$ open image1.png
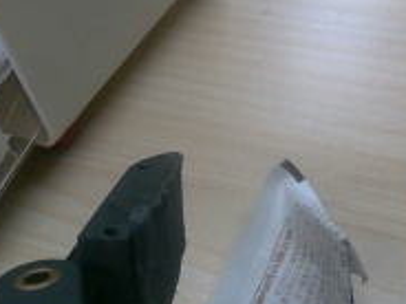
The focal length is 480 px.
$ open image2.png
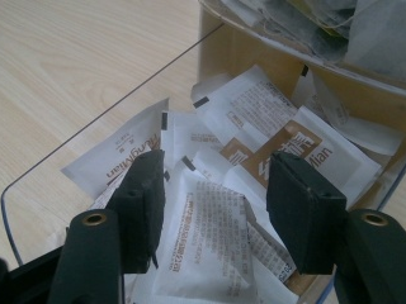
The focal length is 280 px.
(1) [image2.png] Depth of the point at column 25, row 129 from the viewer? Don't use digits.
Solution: twenty-two centimetres
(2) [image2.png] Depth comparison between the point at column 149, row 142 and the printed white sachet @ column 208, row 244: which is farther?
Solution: the point at column 149, row 142
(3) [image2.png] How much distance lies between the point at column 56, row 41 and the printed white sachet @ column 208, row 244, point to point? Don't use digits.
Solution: thirty-one centimetres
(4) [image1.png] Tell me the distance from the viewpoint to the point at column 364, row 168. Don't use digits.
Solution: seventeen centimetres
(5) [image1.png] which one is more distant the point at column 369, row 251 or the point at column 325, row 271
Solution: the point at column 369, row 251
